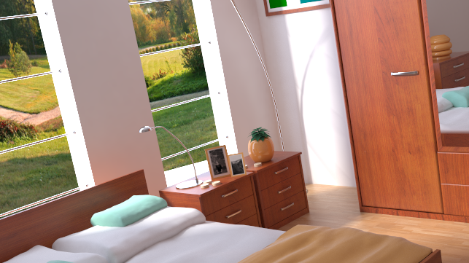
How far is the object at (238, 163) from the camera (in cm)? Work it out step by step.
Opposite edges: (235, 153), (239, 175)
True size ≈ 13.6 cm
Size in the image = √((239 − 235)² + (175 − 153)²) = 22 px
Focal length ≈ 650 px
Depth = focal length × true size ÷ size in the image = 650 × 13.6 ÷ 22 = 401.8 cm
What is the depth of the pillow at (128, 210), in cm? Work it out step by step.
Opposite edges: (93, 225), (156, 196)
True size ≈ 38.2 cm
Size in the image = √((156 − 93)² + (225 − 196)²) = 69 px
Depth = focal length × true size ÷ size in the image = 650 × 38.2 ÷ 69 = 359.9 cm
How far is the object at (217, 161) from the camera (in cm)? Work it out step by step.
Opposite edges: (214, 146), (221, 177)
True size ≈ 19.5 cm
Size in the image = √((221 − 214)² + (177 − 146)²) = 32 px
Depth = focal length × true size ÷ size in the image = 650 × 19.5 ÷ 32 = 396.1 cm
